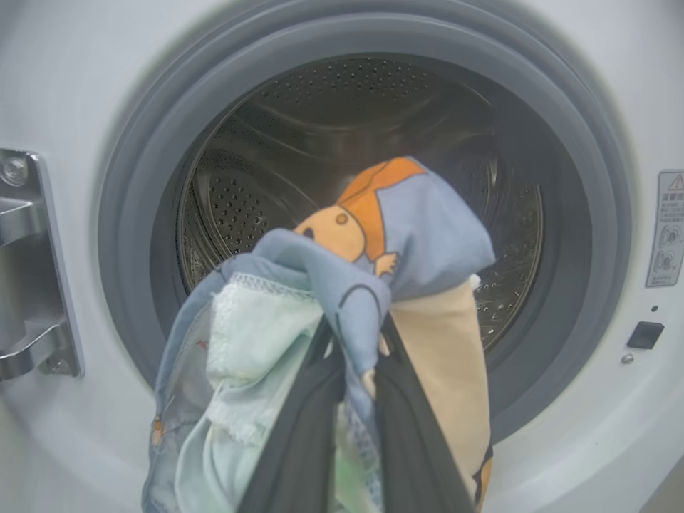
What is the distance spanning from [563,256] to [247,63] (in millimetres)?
212

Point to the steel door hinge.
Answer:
(16, 263)

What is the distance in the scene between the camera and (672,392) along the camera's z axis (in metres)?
0.217

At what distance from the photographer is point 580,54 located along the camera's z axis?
15.0 centimetres

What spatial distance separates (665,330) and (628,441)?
0.092m

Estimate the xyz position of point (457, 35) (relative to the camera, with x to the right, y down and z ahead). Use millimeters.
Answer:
(53, -102, 154)

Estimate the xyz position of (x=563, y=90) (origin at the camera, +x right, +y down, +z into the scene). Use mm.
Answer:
(109, -82, 162)

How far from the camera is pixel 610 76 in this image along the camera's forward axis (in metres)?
0.152

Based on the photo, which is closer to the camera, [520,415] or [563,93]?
[563,93]

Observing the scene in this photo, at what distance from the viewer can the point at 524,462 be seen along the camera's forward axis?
10.41 inches

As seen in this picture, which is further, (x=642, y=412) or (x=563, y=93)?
(x=642, y=412)

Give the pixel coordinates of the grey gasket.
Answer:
(587, 177)

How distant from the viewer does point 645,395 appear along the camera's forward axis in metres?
0.226

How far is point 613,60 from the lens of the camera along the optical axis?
15.0 centimetres

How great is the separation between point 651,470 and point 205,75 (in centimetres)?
40.1

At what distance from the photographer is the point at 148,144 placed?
0.172m

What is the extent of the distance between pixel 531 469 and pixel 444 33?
309 mm

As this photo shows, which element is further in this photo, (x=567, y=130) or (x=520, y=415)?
(x=520, y=415)

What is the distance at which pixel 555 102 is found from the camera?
16.2 centimetres
